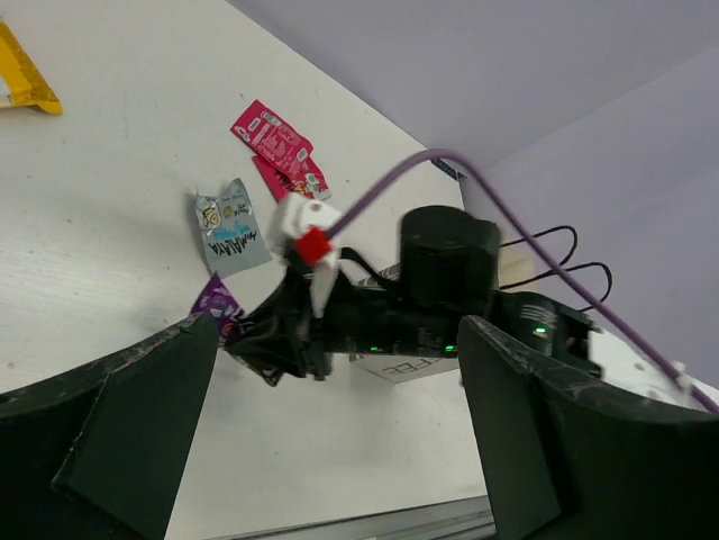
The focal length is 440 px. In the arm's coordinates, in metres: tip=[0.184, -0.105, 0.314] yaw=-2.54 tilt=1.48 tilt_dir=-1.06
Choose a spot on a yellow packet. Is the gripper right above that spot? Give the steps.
Yellow packet: pixel (24, 87)
Going straight down, the gripper lands at: (54, 441)
Offset right in the picture: about -0.121 m
Offset up in the picture: about 0.274 m
Picture right, in the arm's axes = (cos(yaw), sin(yaw)) = (cos(-2.54), sin(-2.54)) = (-0.824, -0.566)
Picture up, in the arm's axes = (-sin(yaw), cos(yaw)) = (0.566, -0.824)
Move = offset right * picture right + offset up * picture up = -0.121 * (-0.824, -0.566) + 0.274 * (0.566, -0.824) = (0.255, -0.157) m
New position = tip + move = (0.184, -0.105) + (0.255, -0.157) = (0.439, -0.262) m
Length of the move = sqrt(0.255^2 + (-0.157)^2) = 0.299 m
Lined up (within 0.02 m)? 0.299 >= 0.02, so no
